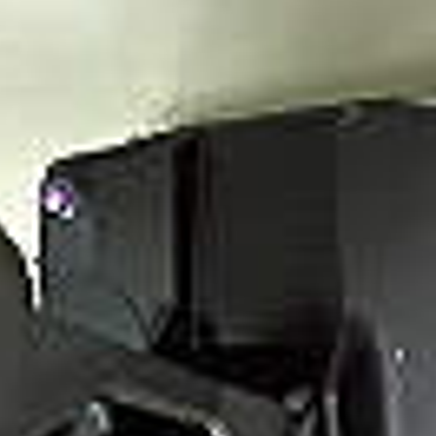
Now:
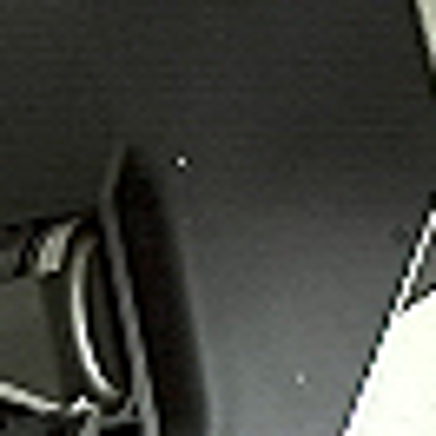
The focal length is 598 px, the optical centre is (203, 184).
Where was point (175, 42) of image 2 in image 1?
[407, 254]
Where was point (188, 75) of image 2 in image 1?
[415, 286]
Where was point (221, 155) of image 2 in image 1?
[435, 364]
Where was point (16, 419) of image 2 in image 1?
out of view
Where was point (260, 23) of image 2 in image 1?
out of view
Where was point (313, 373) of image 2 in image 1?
out of view
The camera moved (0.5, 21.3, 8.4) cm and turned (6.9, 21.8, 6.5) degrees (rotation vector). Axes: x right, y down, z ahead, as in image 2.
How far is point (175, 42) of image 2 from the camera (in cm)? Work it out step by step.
In image 1: (407, 254)
Lens distortion: small
With the camera's turn undone = (407, 254) rotated by (-6.9, -21.8, -6.5) degrees = (184, 313)
Disparity in y = 313 − 42 = 271 px
Pixels from centre = 313 − 184 = 129 px
Depth = (focal length × move down − pixels from centre × move ahead) / disparity = (598 × 21.3 − 129 × 8.4) / 271 = (12737.4 − 1083.6) / 271 = 11653.8 / 271 = 43.0 cm
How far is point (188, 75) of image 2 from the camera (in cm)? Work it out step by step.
In image 1: (415, 286)
Lens distortion: small
With the camera's turn undone = (415, 286) rotated by (-6.9, -21.8, -6.5) degrees = (195, 343)
Disparity in y = 343 − 75 = 268 px
Pixels from centre = 343 − 184 = 159 px
Depth = (focal length × move down − pixels from centre × move ahead) / disparity = (598 × 21.3 − 159 × 8.4) / 268 = (12737.4 − 1335.6) / 268 = 11401.8 / 268 = 42.5 cm
